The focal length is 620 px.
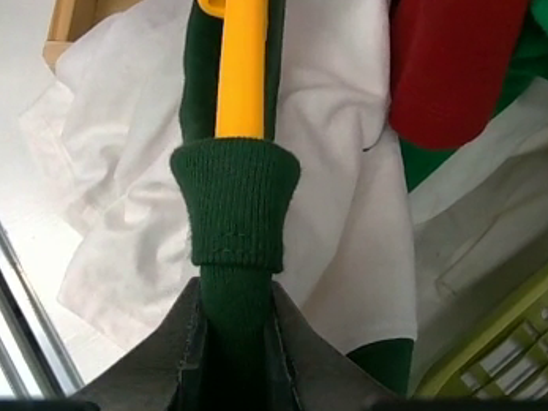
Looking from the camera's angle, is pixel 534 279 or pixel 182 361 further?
pixel 534 279

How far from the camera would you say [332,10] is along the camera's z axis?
245mm

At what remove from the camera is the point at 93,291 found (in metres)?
0.462

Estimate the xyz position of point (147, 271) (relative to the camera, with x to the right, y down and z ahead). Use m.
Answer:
(-0.093, 0.048, 0.451)

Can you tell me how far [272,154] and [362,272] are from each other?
111 millimetres

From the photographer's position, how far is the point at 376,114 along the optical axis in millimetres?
248

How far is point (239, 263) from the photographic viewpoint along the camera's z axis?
0.392 ft

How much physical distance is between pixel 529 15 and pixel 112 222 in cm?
32.5

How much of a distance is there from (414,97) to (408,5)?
0.117 ft

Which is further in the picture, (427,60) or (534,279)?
(534,279)

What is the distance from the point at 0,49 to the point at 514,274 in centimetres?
46.0

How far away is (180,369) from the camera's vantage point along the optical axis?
0.293 feet

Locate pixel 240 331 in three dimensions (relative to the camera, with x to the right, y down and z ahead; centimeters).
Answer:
(-0.6, 2.4, 11.8)

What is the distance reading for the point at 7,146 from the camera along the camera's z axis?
502mm

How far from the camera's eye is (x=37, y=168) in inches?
19.59

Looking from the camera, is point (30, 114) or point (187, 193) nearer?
point (187, 193)

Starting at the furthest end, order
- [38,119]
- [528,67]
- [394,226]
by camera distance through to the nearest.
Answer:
1. [38,119]
2. [528,67]
3. [394,226]

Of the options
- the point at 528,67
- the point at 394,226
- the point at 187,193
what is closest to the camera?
the point at 187,193

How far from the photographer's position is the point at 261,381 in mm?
116

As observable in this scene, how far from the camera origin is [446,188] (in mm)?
433

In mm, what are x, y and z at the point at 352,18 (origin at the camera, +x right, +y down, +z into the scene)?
(31, -73, 245)

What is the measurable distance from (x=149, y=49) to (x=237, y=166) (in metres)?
0.334

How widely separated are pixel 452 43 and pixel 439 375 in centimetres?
28.2
